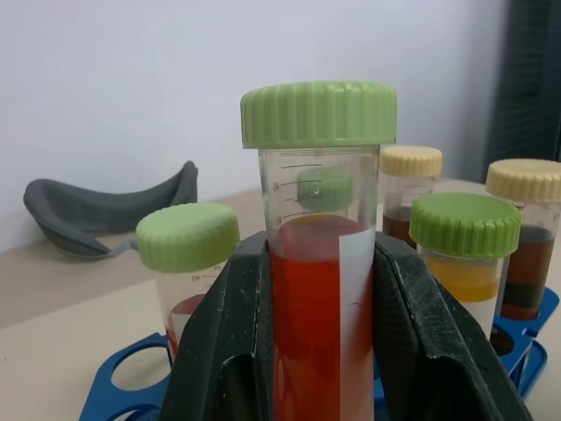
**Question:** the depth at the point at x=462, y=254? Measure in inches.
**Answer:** About 4.6 in

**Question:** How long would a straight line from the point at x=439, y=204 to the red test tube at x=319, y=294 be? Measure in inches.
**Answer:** About 2.9 in

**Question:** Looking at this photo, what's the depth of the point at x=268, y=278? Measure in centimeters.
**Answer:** About 7.9 cm

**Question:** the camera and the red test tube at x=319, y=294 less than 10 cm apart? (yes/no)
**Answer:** Yes

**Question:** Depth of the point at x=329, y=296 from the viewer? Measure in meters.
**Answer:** About 0.075 m

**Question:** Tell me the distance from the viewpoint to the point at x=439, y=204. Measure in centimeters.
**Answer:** About 12.9 cm

